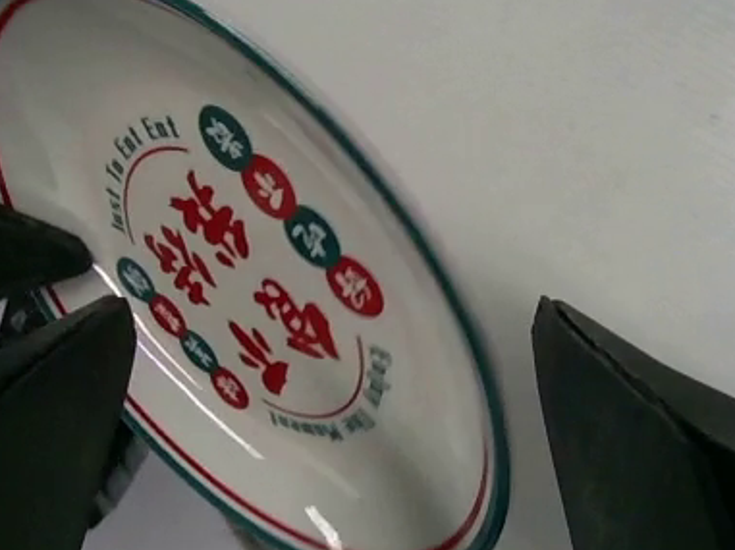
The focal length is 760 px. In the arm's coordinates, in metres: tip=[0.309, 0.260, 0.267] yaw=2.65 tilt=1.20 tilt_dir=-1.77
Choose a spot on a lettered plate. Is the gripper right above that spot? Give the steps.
Lettered plate: pixel (315, 388)
Spot straight below the gripper: (390, 323)
Error right in the image ≈ -0.049 m
Error up in the image ≈ -0.014 m
Image right, in the arm's axes = (cos(yaw), sin(yaw)) = (cos(2.65), sin(2.65)) = (-0.882, 0.472)
Image up, in the arm's axes = (-sin(yaw), cos(yaw)) = (-0.472, -0.882)
Move = error right · image right + error up · image up = -0.049 · (-0.882, 0.472) + (-0.014) · (-0.472, -0.882) = (0.050, -0.011) m
Target = tip + move = (0.309, 0.260) + (0.050, -0.011) = (0.359, 0.249) m
Distance to move = √(0.050² + (-0.011)²) = 0.051 m
Lined up (within 0.02 m)? 0.051 ≥ 0.02, so no
